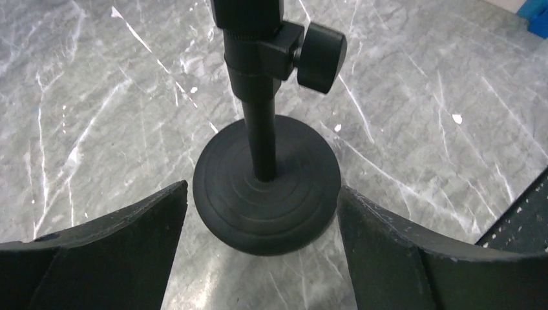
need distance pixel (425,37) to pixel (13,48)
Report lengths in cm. 45.0 centimetres
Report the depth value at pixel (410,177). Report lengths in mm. 223 millimetres
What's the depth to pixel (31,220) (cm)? 22.2 centimetres
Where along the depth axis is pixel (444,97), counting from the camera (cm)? 25.5 centimetres
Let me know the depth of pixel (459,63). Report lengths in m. 0.272 metres
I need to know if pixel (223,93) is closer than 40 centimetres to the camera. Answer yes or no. Yes
